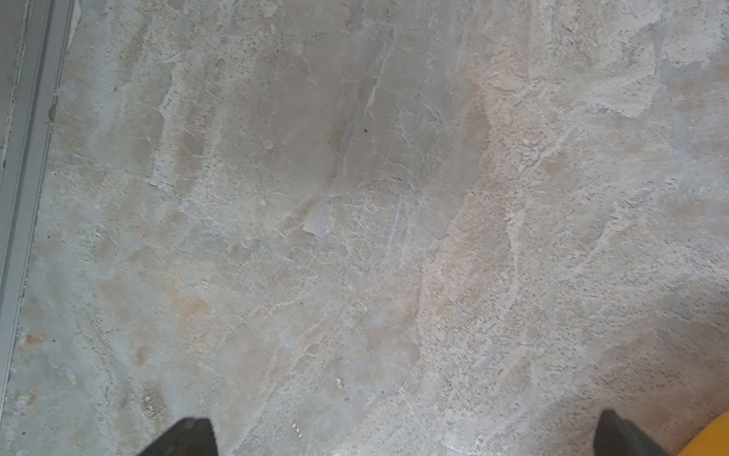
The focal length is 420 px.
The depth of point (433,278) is 8.5 inches.
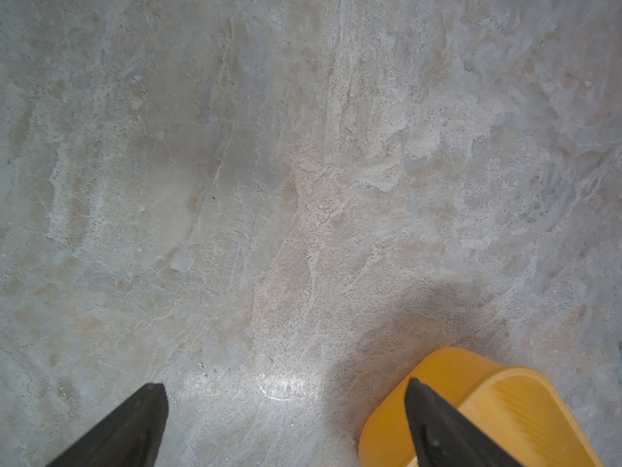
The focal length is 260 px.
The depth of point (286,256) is 8.3 inches.
